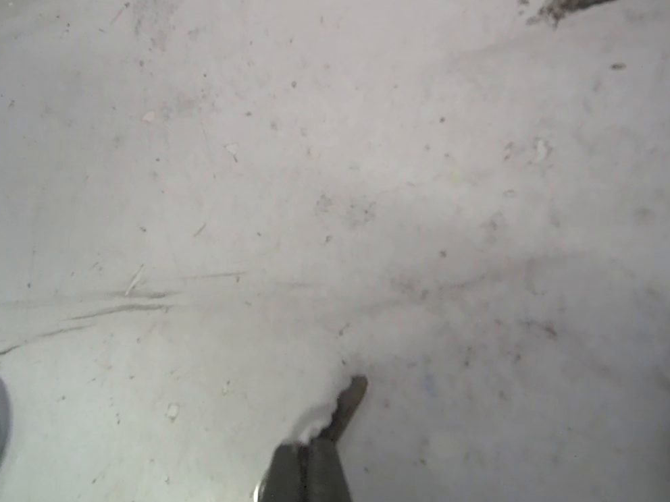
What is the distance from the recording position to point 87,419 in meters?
0.135

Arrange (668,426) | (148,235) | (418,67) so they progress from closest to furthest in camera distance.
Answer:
(668,426) < (418,67) < (148,235)

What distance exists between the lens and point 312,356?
11.6cm

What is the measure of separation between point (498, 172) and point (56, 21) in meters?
0.166

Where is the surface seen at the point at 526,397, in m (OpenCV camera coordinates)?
(0.039, 0.028, 0.101)

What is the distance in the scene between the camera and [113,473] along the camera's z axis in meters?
0.131

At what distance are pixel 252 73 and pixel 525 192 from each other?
80mm

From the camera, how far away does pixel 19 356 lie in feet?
0.481

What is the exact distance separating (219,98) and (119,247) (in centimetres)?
5.4

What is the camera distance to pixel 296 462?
0.088 metres

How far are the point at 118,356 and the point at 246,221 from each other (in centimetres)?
5.5

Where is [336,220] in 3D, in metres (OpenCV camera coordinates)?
(0.000, -0.008, 0.117)

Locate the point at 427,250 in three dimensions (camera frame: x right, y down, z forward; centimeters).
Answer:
(2.1, -0.1, 11.0)

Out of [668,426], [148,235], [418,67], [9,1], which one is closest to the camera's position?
[668,426]

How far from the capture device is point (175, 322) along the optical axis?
0.129 metres

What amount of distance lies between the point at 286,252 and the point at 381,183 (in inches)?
1.18

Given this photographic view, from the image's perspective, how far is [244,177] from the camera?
0.415ft

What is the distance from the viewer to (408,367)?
0.356ft

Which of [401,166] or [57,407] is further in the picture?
[57,407]

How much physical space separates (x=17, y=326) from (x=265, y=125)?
10.7 centimetres

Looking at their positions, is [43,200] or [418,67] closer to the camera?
[418,67]

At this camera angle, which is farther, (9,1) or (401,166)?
(9,1)

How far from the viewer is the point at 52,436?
0.139 meters
